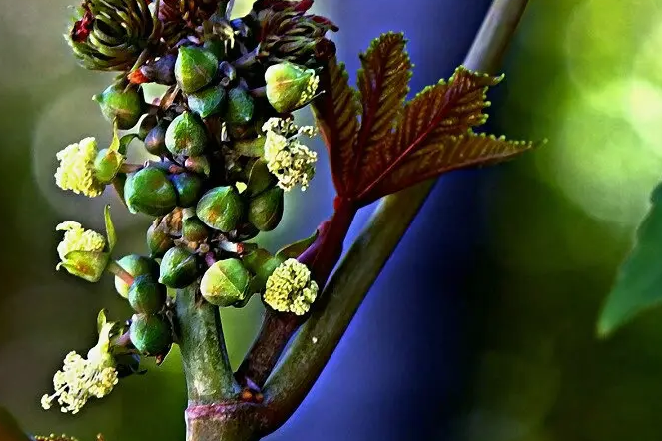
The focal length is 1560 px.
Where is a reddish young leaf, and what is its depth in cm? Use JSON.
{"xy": [337, 121], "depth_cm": 28.1}
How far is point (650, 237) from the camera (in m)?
0.241
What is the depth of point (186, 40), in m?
0.270
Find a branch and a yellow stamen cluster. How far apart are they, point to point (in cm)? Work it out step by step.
Branch: pixel (412, 199), depth ~ 28.1 cm
Yellow stamen cluster: pixel (84, 376), depth ~ 26.2 cm
Gap across the image ~ 6.2 cm
Depth gap = 28.1 - 26.2 = 1.9 cm
Distance = sqrt(gap across the image**2 + depth gap**2) = sqrt(6.2**2 + 1.9**2) = 6.5 cm
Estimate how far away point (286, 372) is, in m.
0.259
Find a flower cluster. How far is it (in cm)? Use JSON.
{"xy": [190, 129], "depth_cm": 26.0}
